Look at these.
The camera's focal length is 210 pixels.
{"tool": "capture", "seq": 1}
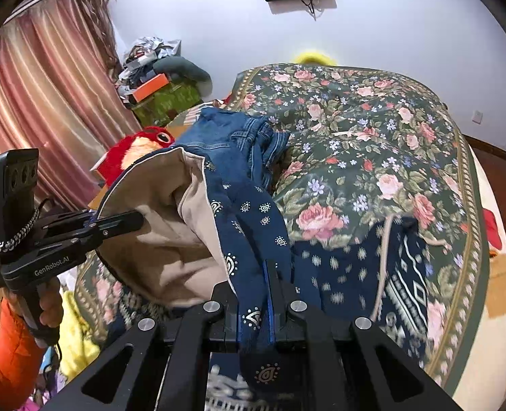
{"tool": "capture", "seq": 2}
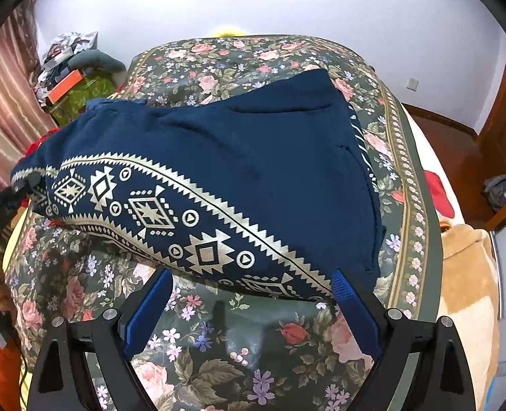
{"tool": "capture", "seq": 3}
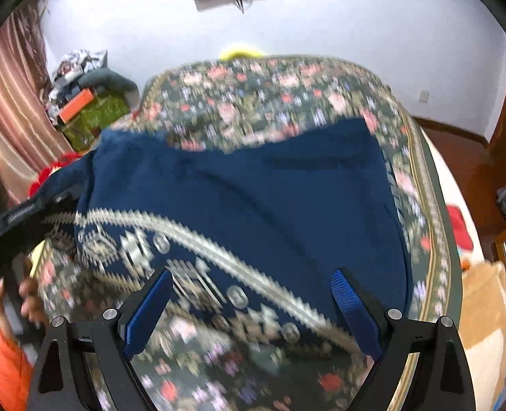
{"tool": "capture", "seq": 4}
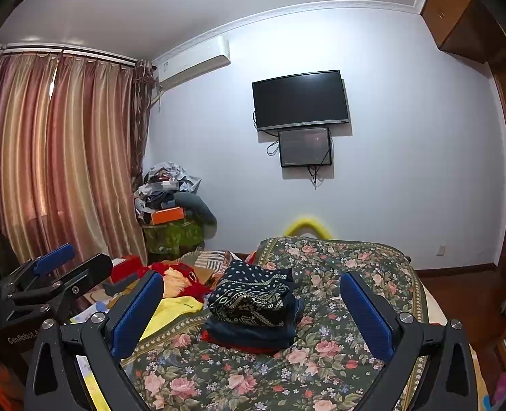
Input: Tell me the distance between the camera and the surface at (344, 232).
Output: 61.4 in
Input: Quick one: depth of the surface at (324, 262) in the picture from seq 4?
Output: 32.5 in
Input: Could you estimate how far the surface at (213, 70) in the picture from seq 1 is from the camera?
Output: 55.8 in
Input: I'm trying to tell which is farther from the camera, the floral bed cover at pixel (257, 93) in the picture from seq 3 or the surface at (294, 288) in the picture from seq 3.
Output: the floral bed cover at pixel (257, 93) in the picture from seq 3
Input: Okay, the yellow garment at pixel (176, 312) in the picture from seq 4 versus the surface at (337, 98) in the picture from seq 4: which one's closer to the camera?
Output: the yellow garment at pixel (176, 312) in the picture from seq 4
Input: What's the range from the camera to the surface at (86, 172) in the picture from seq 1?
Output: 50.7 in
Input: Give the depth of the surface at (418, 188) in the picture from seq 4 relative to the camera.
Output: 48.9 in
